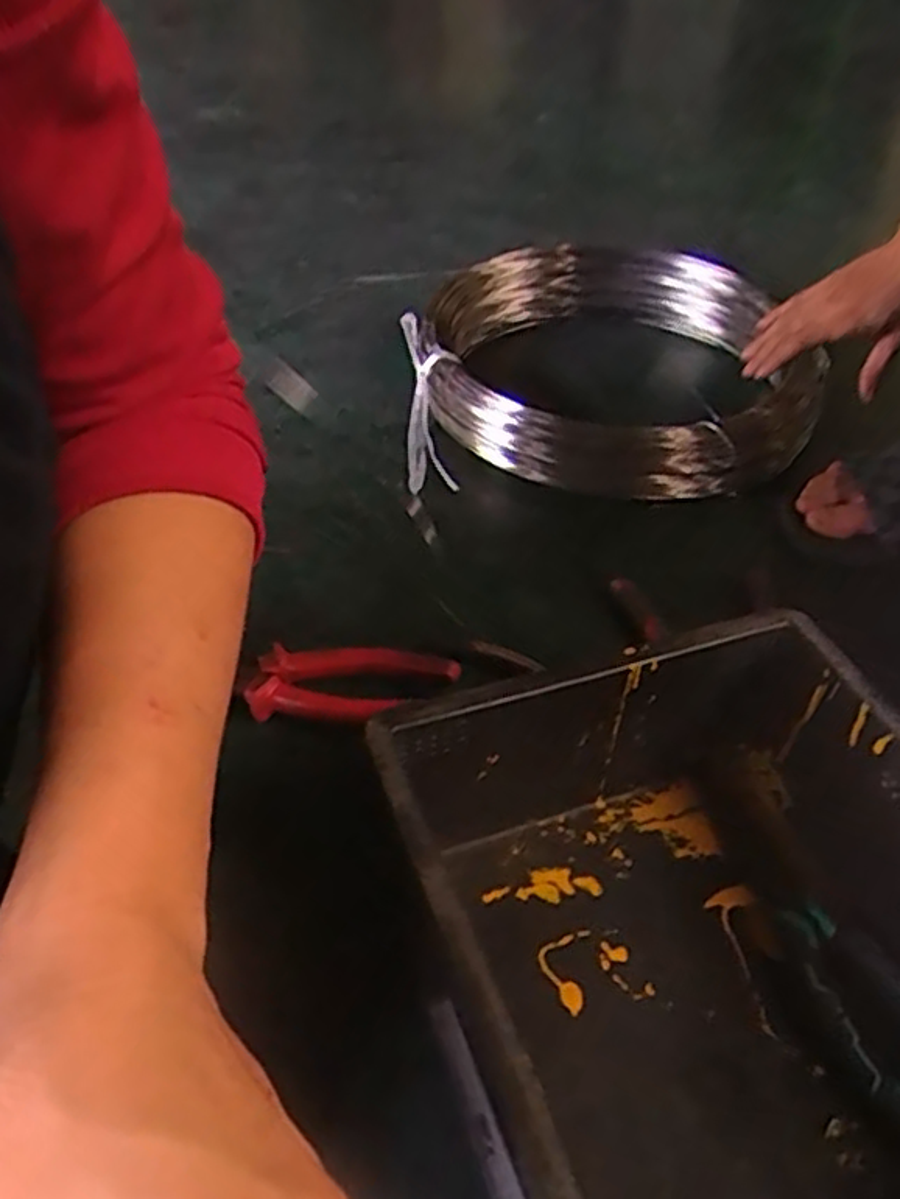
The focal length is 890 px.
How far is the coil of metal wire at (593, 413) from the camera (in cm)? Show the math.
Opposite edges: (422, 334), (828, 362)
True span ≈ 39.7 cm
Span in pixels = sqrt((828 - 422)^2 + (362 - 334)^2) = 407 px
Distance = focal length * true span / span in pixels = 890 * 39.7 / 407 = 86.8 cm
